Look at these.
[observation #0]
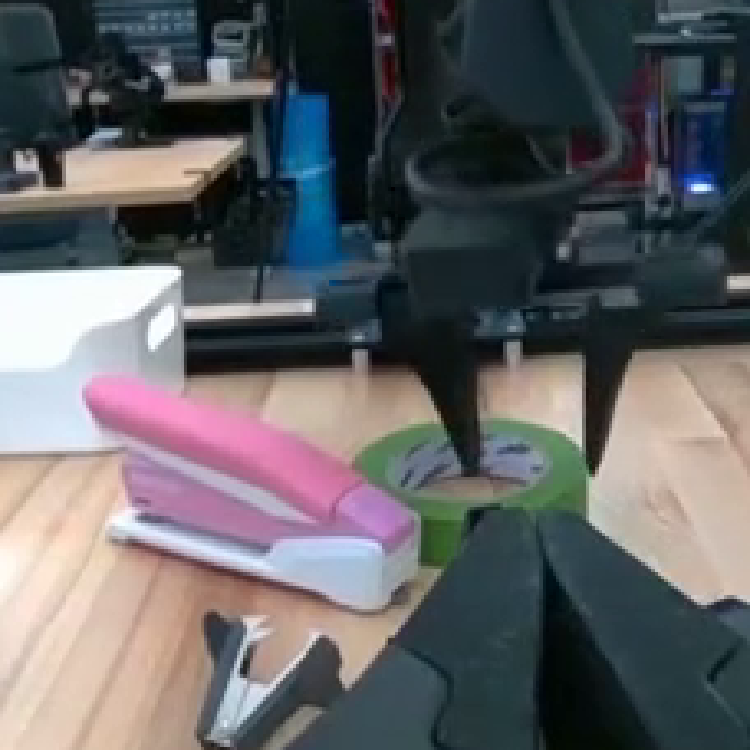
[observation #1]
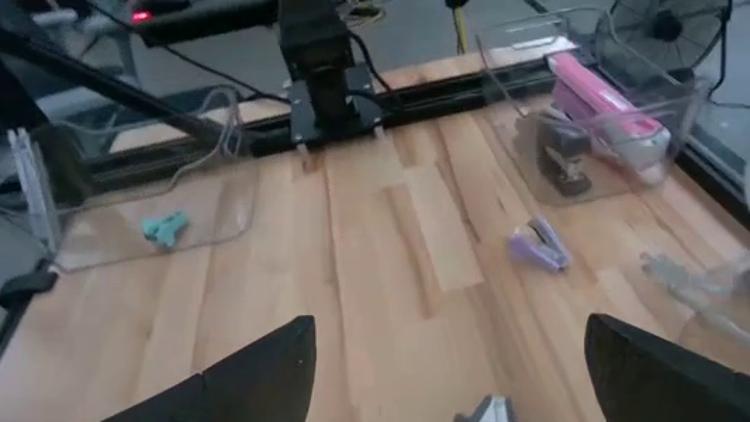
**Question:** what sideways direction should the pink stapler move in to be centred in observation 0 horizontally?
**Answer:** Right

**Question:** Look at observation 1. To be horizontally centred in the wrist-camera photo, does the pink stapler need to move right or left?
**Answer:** Left

